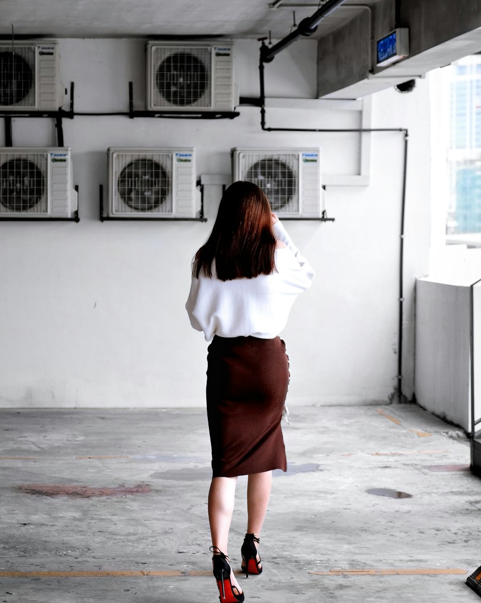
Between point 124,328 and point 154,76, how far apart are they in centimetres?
210

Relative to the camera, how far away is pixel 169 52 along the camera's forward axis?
639 cm

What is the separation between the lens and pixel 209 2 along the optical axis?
5.45 meters

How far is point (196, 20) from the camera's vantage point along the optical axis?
5981 millimetres

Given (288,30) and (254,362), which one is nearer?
(254,362)

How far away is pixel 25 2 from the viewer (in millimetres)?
5488

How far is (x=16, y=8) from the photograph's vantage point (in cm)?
566

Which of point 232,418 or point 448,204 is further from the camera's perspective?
point 448,204

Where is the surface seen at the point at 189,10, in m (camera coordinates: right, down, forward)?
(-0.36, -2.06, 5.66)

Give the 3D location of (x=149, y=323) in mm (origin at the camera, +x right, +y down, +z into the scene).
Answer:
(-779, 184, 6831)

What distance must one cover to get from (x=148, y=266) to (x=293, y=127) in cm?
171

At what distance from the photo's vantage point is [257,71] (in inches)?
267

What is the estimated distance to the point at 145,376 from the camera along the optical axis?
6850 millimetres

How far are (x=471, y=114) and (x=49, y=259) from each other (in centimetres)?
2930

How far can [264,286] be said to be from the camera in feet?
9.33

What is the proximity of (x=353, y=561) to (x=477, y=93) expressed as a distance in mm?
32670

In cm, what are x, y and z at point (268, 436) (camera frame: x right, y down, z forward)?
(10, 50, 296)

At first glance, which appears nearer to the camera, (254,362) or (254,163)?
(254,362)

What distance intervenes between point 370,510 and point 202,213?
3.39m

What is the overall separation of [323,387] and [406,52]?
124 inches

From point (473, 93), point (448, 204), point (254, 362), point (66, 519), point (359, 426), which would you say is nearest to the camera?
point (254, 362)

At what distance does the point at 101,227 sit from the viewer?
22.1 ft

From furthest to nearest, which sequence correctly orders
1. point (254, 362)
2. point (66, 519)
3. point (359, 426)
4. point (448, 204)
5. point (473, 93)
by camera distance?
point (473, 93) → point (448, 204) → point (359, 426) → point (66, 519) → point (254, 362)
